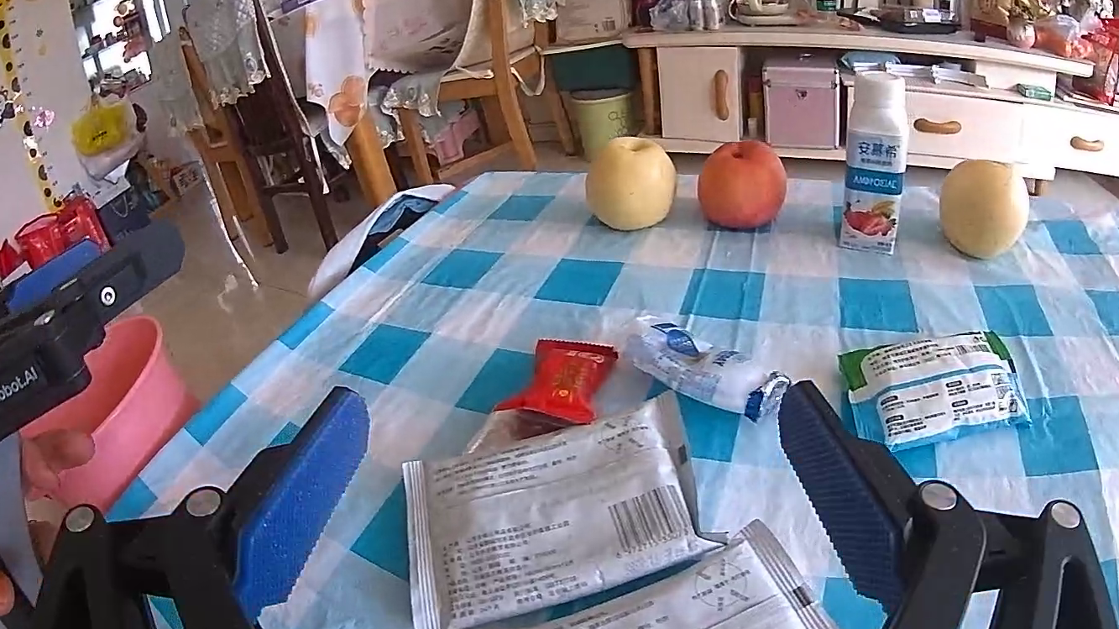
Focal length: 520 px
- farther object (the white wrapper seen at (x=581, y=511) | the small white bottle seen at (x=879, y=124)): the small white bottle
